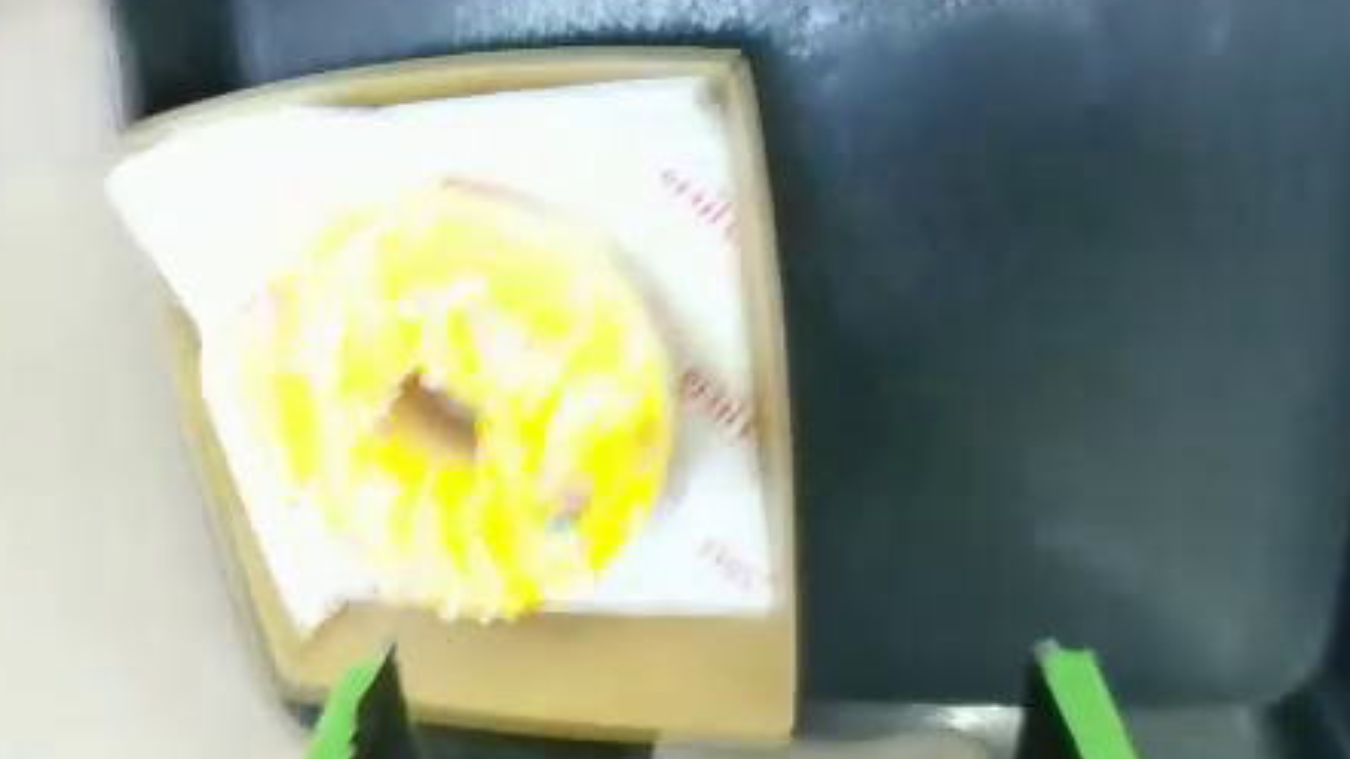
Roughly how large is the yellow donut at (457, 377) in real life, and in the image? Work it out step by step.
Actual size ≈ 8.7 cm
Edge pixels: (322, 237), (617, 551)
Size in pixels = √((617 − 322)² + (551 − 237)²) = 431 px
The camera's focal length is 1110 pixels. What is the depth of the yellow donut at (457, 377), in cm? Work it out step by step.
Depth = focal length × actual size ÷ size in pixels = 1110 × 8.7 ÷ 431 = 22.4 cm
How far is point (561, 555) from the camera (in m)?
0.229
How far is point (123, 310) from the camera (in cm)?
27.3
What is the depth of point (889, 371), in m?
0.232
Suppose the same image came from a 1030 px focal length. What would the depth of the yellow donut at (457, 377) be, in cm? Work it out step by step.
Depth = focal length × actual size ÷ size in pixels = 1030 × 8.7 ÷ 431 = 20.8 cm
